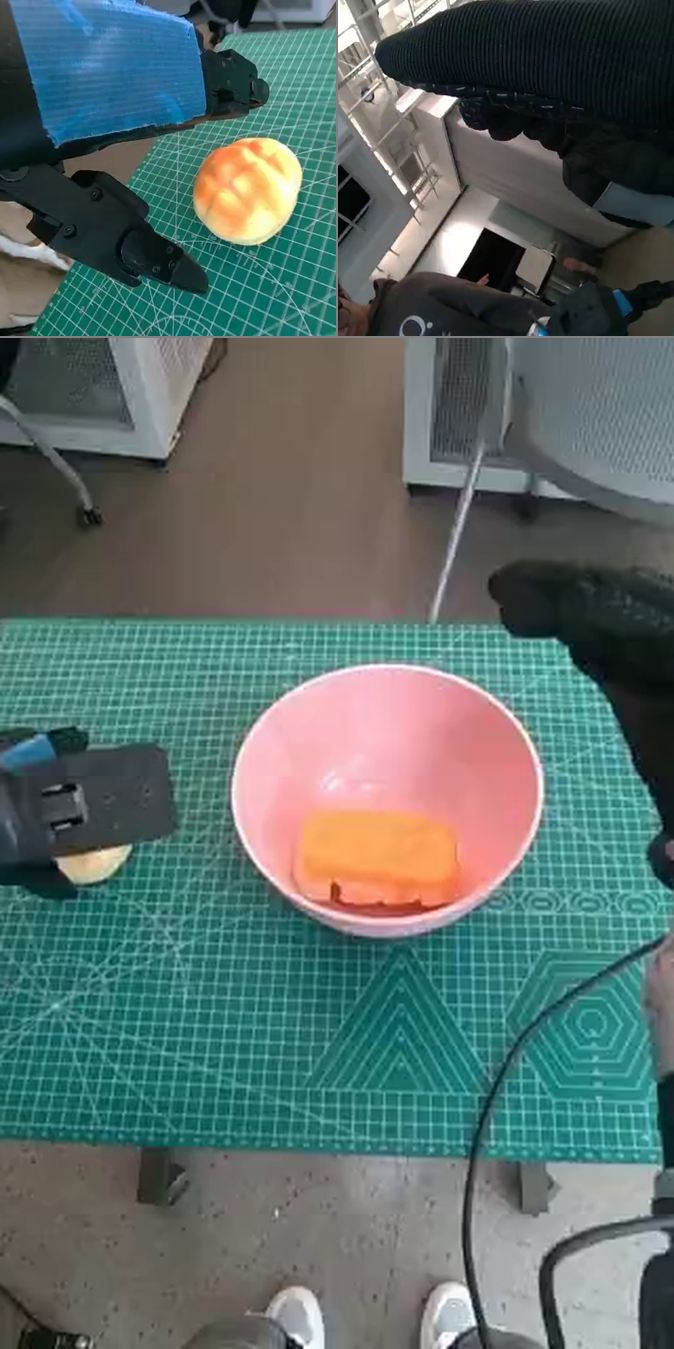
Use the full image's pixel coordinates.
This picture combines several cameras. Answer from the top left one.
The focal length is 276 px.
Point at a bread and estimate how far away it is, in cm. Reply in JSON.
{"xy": [246, 190], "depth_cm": 16.7}
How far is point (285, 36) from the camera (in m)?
0.318
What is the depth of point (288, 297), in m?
0.166
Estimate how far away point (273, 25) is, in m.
1.429
